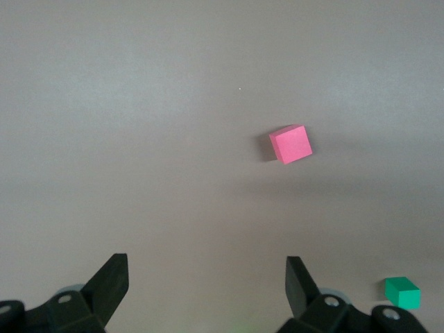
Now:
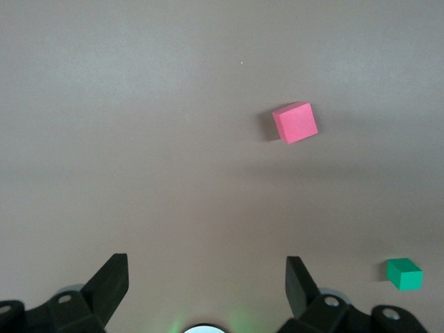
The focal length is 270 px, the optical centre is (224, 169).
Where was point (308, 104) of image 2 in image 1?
[302, 127]
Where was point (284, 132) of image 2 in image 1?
[280, 153]
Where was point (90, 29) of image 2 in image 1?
[100, 58]
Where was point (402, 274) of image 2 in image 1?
[400, 293]
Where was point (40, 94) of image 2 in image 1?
[50, 117]
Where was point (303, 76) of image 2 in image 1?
[297, 101]
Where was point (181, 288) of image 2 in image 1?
[180, 307]
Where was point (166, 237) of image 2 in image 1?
[166, 255]
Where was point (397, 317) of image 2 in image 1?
on the gripper
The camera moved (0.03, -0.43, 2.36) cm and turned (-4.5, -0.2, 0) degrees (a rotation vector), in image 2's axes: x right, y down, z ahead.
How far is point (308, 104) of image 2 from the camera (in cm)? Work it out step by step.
In image 1: (302, 127)
Lens distortion: small
Without the rotation = (302, 127) rotated by (4.5, 0.2, 0) degrees = (304, 105)
Disparity in x = 304 − 308 = -4 px, too small to triangulate
Depth ≈ 48.2 cm
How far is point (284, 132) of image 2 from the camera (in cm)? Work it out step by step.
In image 1: (280, 153)
Lens distortion: small
Without the rotation = (280, 153) rotated by (4.5, 0.2, 0) degrees = (281, 132)
Disparity in x = 281 − 284 = -3 px, too small to triangulate
Depth ≈ 49.8 cm
